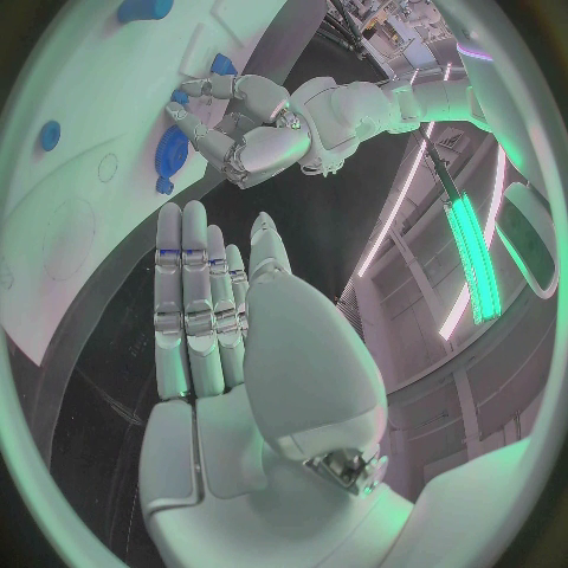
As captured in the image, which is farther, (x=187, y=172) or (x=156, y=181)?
(x=187, y=172)

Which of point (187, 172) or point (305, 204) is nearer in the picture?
point (187, 172)

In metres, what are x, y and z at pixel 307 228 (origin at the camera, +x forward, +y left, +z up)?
(1.184, -0.222, 0.335)

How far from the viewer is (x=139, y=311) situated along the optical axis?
0.549 meters

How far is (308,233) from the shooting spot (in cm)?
119.8

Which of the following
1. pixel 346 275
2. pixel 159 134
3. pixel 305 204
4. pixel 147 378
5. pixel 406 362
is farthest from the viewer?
pixel 406 362

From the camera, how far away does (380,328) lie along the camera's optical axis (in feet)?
7.202

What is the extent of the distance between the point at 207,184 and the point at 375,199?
133.4 cm

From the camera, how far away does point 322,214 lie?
3.780 feet

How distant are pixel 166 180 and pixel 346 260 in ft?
4.514

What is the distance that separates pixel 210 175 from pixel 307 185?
0.865 m

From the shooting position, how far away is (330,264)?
1.315 m

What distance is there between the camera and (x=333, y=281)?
137.9 centimetres

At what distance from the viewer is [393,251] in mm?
2691

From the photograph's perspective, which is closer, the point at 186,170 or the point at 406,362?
the point at 186,170

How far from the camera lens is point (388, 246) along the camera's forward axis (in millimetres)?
2788

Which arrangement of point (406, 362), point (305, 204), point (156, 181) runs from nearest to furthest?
point (156, 181)
point (305, 204)
point (406, 362)

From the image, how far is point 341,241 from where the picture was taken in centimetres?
125.0

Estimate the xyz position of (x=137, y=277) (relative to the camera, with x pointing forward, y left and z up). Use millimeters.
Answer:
(587, 671, 23)

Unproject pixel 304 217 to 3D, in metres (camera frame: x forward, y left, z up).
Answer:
(1.149, -0.200, 0.400)

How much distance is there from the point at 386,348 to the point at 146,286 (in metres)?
2.860

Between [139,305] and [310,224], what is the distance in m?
1.162

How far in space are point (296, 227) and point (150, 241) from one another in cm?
105.1
